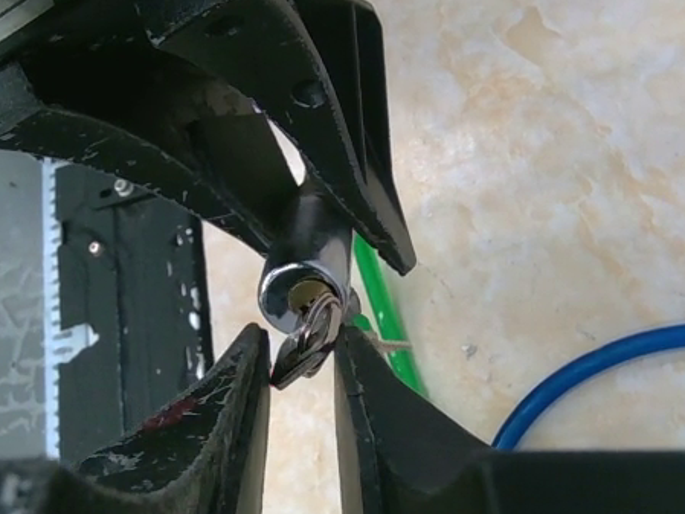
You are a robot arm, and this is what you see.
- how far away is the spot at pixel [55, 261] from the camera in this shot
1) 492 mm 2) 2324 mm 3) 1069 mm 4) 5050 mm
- 1)
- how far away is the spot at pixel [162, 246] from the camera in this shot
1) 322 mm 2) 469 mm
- 2)
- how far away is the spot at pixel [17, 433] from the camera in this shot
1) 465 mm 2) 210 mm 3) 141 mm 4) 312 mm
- 1)
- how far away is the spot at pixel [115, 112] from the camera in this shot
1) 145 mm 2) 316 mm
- 1)
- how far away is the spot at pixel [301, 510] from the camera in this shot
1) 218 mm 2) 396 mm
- 2)
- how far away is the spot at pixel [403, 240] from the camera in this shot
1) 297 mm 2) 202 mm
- 2)
